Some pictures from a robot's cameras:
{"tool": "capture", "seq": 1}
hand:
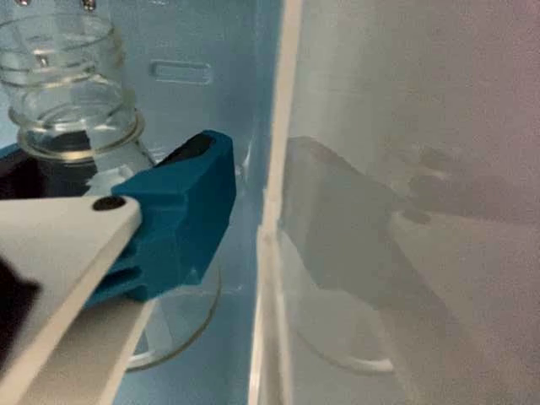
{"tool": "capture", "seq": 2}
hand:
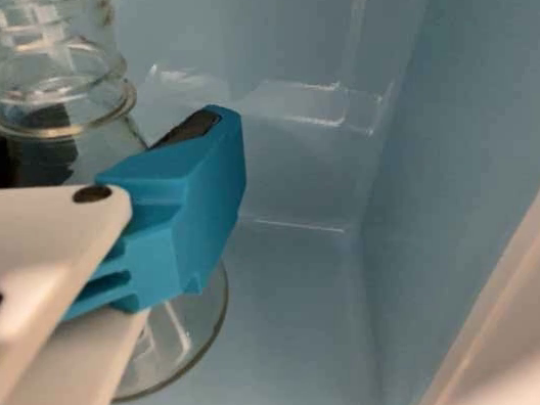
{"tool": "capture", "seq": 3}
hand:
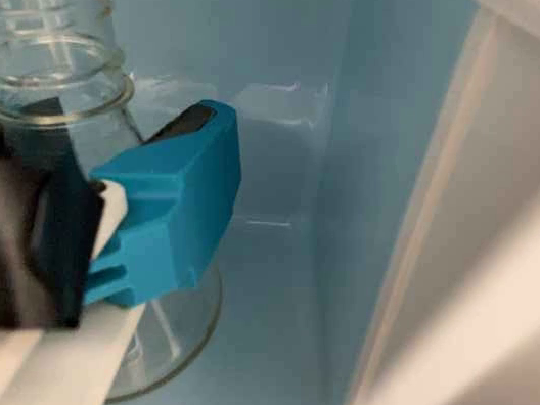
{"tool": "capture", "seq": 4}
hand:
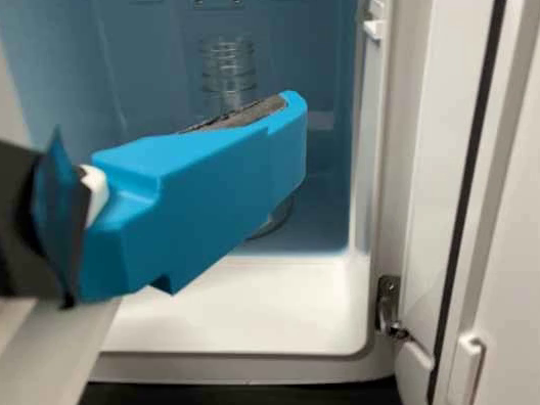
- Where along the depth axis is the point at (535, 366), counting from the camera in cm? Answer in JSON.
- {"result_cm": 14.4}
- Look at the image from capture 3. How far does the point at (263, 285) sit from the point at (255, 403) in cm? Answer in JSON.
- {"result_cm": 5.4}
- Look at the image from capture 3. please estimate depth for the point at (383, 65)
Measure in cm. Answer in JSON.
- {"result_cm": 13.2}
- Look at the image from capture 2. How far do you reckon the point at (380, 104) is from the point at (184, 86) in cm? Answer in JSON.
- {"result_cm": 9.3}
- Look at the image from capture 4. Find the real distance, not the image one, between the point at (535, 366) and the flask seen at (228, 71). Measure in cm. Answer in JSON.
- {"result_cm": 30.5}
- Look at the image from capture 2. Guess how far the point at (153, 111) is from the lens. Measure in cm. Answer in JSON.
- {"result_cm": 22.0}
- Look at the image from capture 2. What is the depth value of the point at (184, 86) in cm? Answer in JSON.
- {"result_cm": 21.1}
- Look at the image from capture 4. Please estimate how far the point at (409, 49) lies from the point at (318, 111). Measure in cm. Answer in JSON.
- {"result_cm": 21.7}
